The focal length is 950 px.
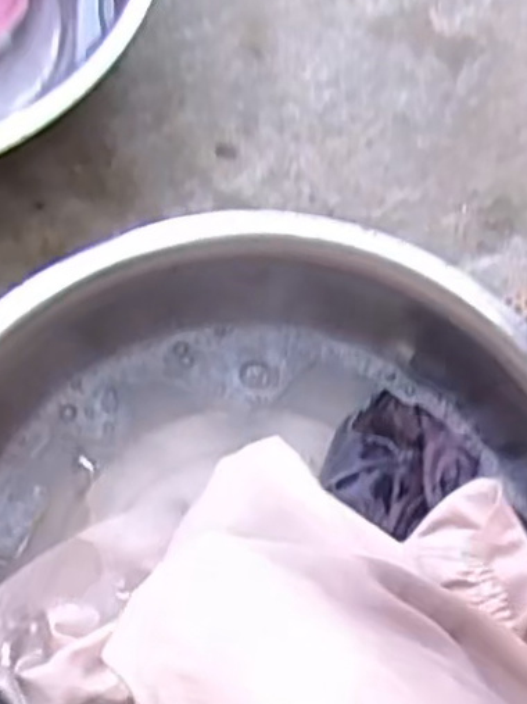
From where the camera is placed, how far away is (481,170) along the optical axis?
0.684 m

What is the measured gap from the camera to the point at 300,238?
0.523 meters

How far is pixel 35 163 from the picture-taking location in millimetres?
656

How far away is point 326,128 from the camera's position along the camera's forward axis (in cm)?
69.2

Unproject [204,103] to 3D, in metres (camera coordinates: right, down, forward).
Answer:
(-0.043, -0.182, 0.683)

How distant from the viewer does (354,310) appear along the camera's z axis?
0.567m

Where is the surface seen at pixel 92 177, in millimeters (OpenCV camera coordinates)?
(-120, -123, 656)

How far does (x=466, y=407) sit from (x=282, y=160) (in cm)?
22.7

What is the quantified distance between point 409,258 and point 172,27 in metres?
0.313

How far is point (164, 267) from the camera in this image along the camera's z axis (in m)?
0.522

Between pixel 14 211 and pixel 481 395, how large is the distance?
0.334 metres

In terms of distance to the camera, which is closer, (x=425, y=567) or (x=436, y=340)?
(x=425, y=567)

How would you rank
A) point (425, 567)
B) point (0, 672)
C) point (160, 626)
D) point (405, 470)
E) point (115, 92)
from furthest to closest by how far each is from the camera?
point (115, 92)
point (405, 470)
point (0, 672)
point (425, 567)
point (160, 626)

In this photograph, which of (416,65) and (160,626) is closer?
(160,626)

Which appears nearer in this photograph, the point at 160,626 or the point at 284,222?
the point at 160,626

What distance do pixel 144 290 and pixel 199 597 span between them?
289mm

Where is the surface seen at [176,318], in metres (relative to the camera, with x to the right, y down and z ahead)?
(-0.052, -0.020, 0.564)

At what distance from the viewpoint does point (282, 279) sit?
0.548 meters

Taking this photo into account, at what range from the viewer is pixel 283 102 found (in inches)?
27.47

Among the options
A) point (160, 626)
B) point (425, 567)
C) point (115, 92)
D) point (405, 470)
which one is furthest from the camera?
point (115, 92)

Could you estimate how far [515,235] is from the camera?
66.5 centimetres

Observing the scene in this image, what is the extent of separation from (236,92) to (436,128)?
0.150 meters

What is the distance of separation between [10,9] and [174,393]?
31.2 centimetres
